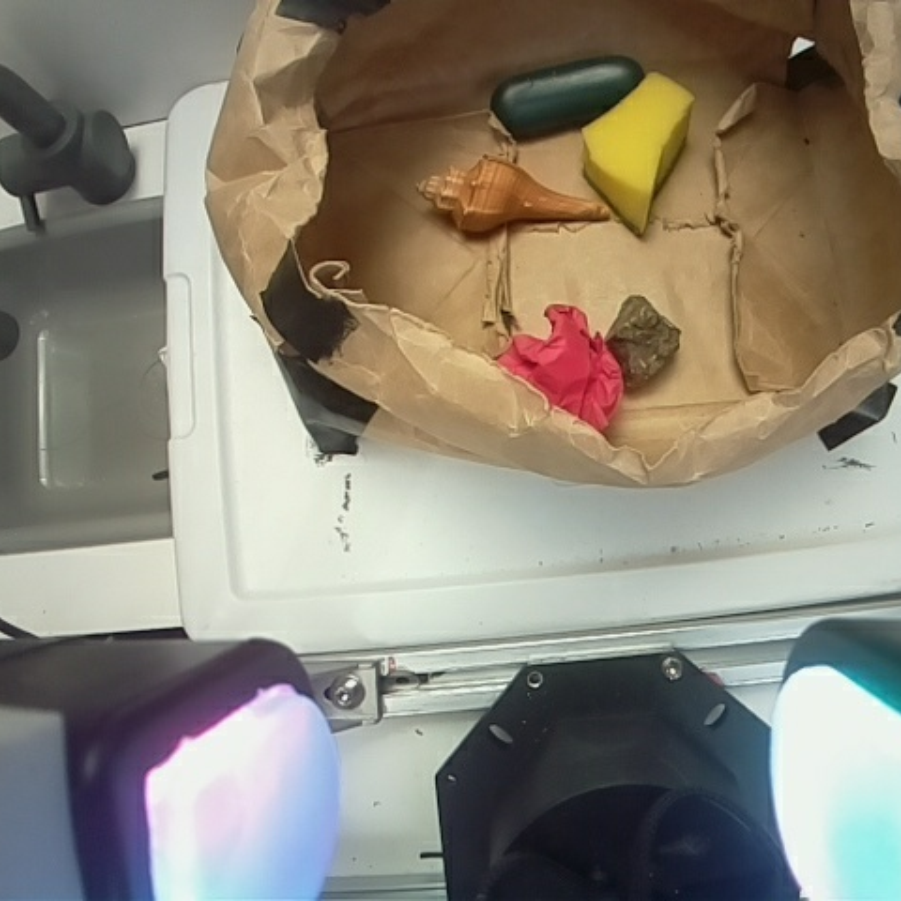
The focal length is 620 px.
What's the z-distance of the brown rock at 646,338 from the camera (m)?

roughly 0.262 meters

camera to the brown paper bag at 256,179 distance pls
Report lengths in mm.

roughly 203 millimeters

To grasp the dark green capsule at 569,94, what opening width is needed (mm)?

roughly 29 millimeters

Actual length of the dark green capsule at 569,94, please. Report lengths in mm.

roughly 72 millimeters

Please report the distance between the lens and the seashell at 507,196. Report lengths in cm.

roughly 27.3 centimeters

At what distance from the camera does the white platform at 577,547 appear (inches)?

roughly 11.2 inches

